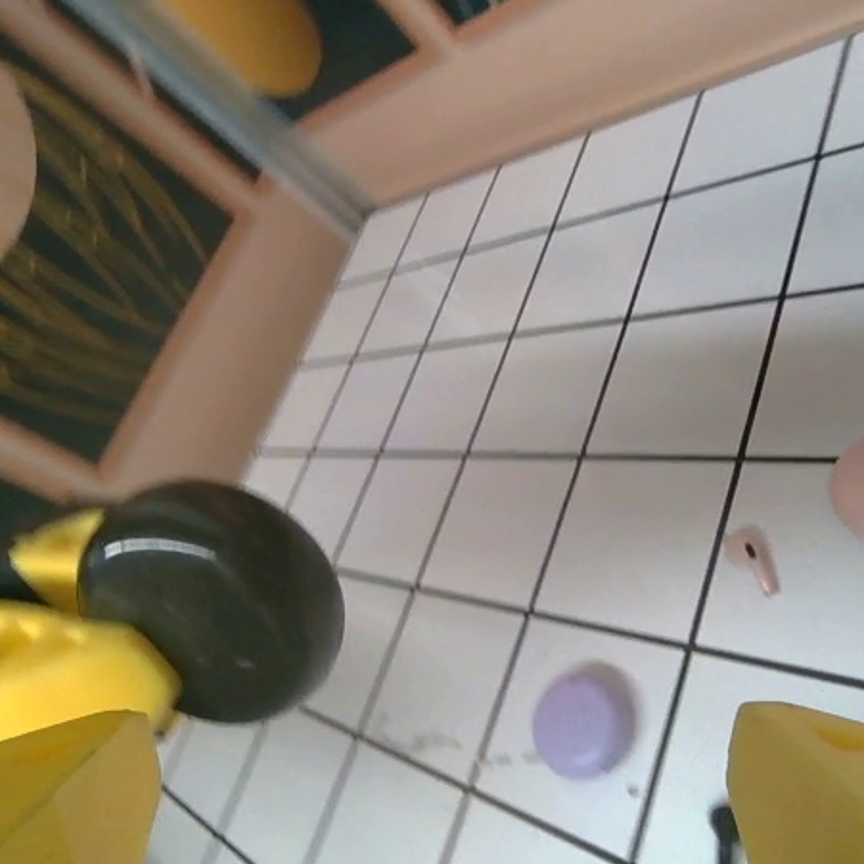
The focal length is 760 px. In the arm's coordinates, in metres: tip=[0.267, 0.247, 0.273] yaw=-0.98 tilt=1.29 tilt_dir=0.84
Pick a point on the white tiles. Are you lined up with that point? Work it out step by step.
White tiles: at (636, 403)
Going straight down, the gripper lands: right of the picture
Gap right in the picture ≈ -0.052 m
Gap up in the picture ≈ 0.290 m
Picture right, in the arm's axes = (cos(yaw), sin(yaw)) = (cos(-0.98), sin(-0.98)) = (0.557, -0.830)
Picture up, in the arm's axes = (-sin(yaw), cos(yaw)) = (0.830, 0.557)
Move = gap right × picture right + gap up × picture up = -0.052 × (0.557, -0.830) + 0.290 × (0.830, 0.557) = (0.212, 0.205) m
New position = tip + move = (0.267, 0.247) + (0.212, 0.205) = (0.479, 0.452) m
Length of the move = √(0.212² + 0.205²) = 0.295 m
Lined up (within 0.02 m)? 0.295 ≥ 0.02, so no
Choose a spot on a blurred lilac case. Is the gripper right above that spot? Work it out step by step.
Blurred lilac case: at (585, 723)
Going straight down, the gripper lands: right of the picture
Gap right in the picture ≈ -0.115 m
Gap up in the picture ≈ 0.109 m
Picture right, in the arm's axes = (cos(yaw), sin(yaw)) = (cos(-0.98), sin(-0.98)) = (0.557, -0.830)
Picture up, in the arm's axes = (-sin(yaw), cos(yaw)) = (0.830, 0.557)
Move = gap right × picture right + gap up × picture up = -0.115 × (0.557, -0.830) + 0.109 × (0.830, 0.557) = (0.026, 0.156) m
New position = tip + move = (0.267, 0.247) + (0.026, 0.156) = (0.293, 0.403) m
Length of the move = √(0.026² + 0.156²) = 0.158 m
Lined up (within 0.02 m)? 0.158 ≥ 0.02, so no
